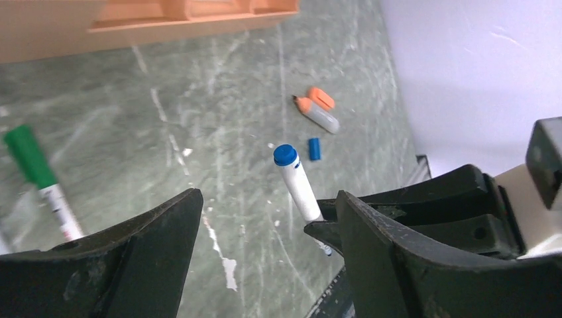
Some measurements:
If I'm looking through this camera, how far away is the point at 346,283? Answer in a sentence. The image puts the point at 346,283 at a depth of 44.4 cm.
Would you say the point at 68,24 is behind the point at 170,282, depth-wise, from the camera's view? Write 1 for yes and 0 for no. 1
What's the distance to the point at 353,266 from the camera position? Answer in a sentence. The distance from the camera to the point at 353,266 is 11.2 cm.
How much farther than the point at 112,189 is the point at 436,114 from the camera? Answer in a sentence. Relative to the point at 112,189, the point at 436,114 is further back by 49.5 cm.
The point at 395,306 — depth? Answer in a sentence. As far as I can tell, the point at 395,306 is 7.3 cm from the camera.
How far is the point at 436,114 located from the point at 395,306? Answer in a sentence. The vector from the point at 436,114 to the point at 395,306 has a length of 75.4 cm.
